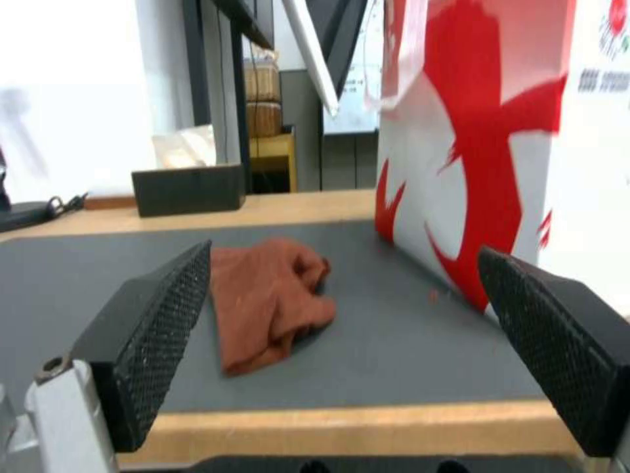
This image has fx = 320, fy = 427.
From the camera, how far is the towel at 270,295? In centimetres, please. 25.8
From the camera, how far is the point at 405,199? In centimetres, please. 40.6
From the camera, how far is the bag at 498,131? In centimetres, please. 26.8
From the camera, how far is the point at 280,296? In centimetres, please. 26.1
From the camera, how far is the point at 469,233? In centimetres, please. 30.8
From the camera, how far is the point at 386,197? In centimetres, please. 46.4
